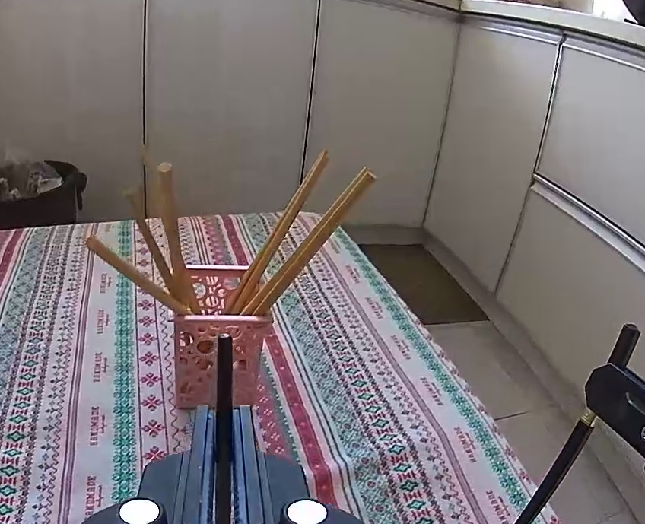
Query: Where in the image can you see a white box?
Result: no white box in view
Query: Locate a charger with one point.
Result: charger not found
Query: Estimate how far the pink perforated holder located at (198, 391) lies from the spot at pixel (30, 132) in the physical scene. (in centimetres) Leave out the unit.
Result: 89.5
